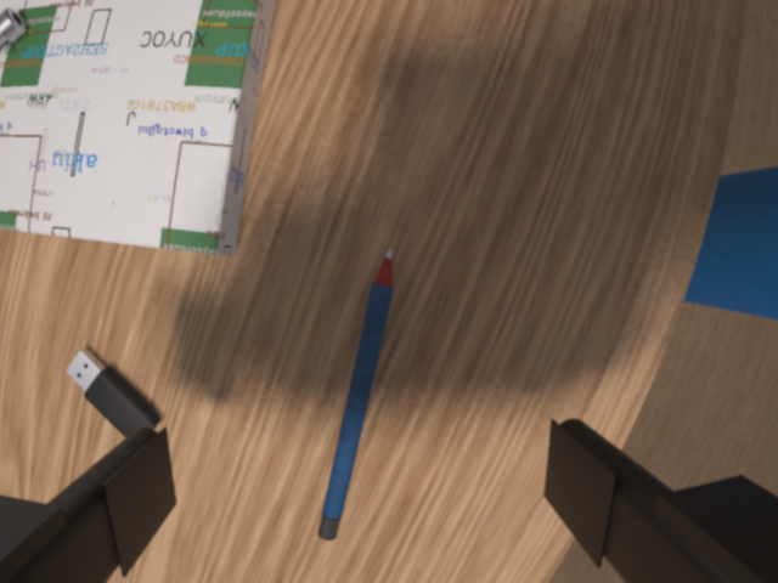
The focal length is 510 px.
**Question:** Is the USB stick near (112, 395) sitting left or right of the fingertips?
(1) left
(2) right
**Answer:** (1) left

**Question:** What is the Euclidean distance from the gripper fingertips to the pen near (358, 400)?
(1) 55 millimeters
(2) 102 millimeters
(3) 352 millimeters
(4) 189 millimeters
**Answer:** (1) 55 millimeters

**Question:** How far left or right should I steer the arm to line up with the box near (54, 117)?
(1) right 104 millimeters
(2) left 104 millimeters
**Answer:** (2) left 104 millimeters

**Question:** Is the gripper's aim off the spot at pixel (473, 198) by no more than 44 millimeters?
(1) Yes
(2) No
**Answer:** (2) No

